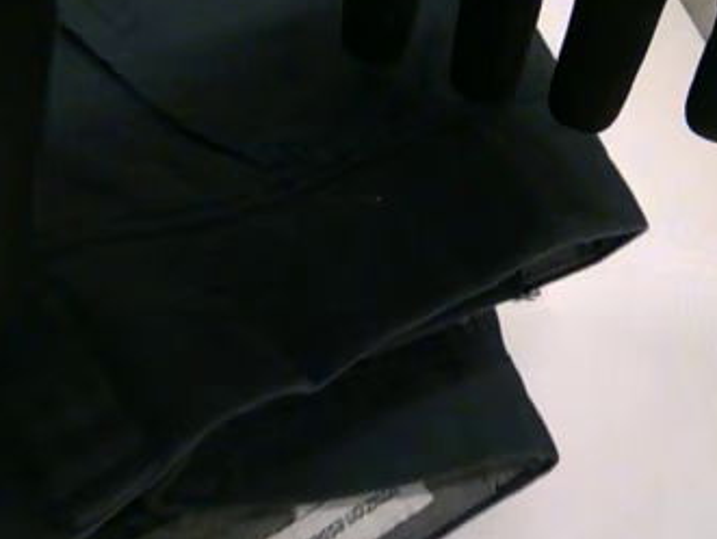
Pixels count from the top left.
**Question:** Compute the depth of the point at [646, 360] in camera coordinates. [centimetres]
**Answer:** Roughly 37.6 centimetres.

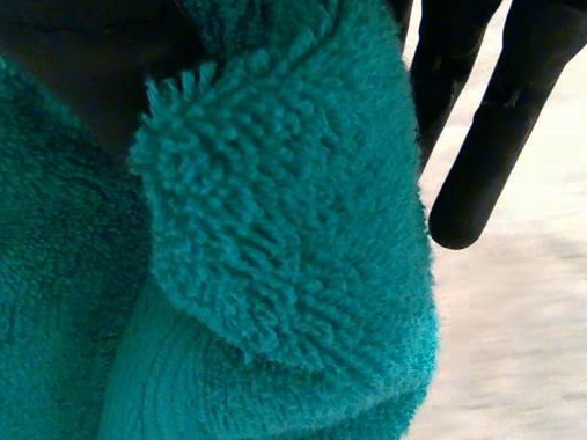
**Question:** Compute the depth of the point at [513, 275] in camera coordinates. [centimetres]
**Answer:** Roughly 48.4 centimetres.

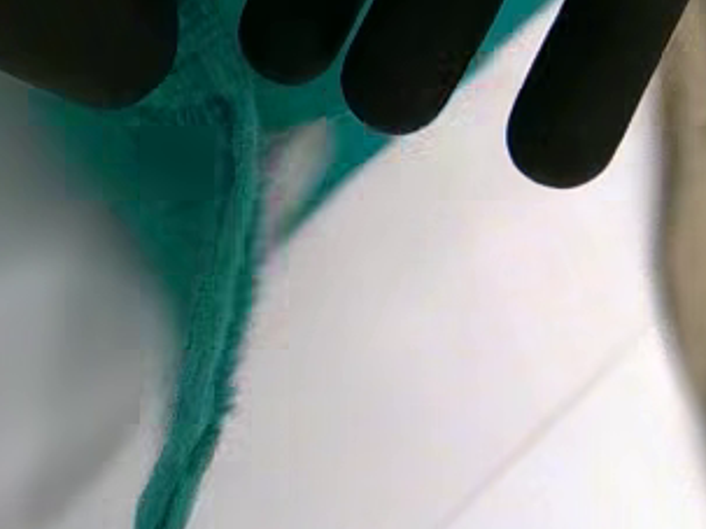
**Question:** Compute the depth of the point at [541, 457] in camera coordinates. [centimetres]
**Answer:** Roughly 30.1 centimetres.

